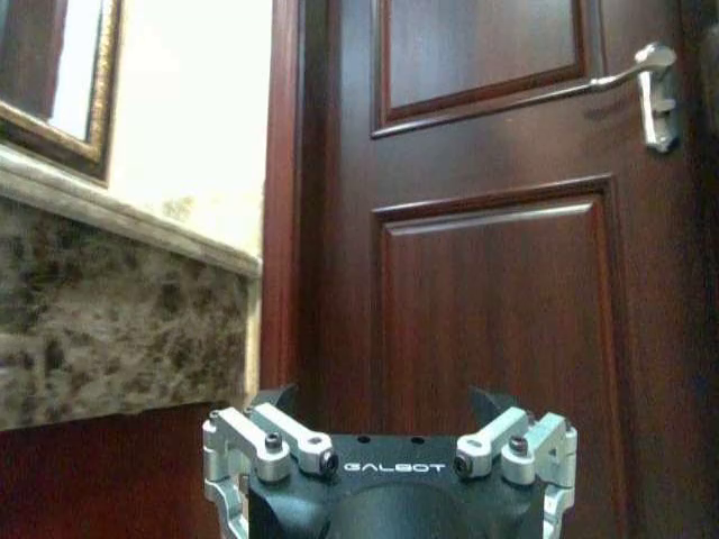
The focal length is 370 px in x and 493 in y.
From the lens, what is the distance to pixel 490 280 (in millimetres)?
704

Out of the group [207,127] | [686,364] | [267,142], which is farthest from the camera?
[207,127]

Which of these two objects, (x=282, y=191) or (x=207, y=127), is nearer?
(x=282, y=191)

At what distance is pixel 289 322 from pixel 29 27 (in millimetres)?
695

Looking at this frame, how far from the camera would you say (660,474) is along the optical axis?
1.883 ft

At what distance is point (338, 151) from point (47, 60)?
2.050 ft

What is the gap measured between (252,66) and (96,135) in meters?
0.37

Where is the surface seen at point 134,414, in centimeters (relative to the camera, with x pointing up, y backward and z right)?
(-16.1, -55.4, -35.1)

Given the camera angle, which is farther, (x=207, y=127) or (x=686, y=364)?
(x=207, y=127)

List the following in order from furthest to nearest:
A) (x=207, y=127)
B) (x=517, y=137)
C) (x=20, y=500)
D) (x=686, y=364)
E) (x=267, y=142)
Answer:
(x=207, y=127) > (x=267, y=142) > (x=517, y=137) > (x=686, y=364) > (x=20, y=500)

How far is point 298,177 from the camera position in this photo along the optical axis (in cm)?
76.1

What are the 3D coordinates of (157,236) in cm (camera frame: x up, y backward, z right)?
(4.1, -52.1, -29.5)

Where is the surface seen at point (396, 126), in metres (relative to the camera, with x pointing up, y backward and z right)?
(0.249, -0.817, 0.072)

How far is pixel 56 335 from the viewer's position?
427 millimetres

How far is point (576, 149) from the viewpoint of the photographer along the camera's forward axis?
67.7 cm

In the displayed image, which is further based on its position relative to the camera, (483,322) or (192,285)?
(483,322)

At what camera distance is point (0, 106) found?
66.1 cm

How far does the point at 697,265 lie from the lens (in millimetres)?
587

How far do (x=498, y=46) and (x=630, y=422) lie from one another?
58.5 centimetres

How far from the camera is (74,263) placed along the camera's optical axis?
448 millimetres

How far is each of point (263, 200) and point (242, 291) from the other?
15.2cm

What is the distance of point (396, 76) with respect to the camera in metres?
0.83

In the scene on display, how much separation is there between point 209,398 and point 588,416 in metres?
0.66
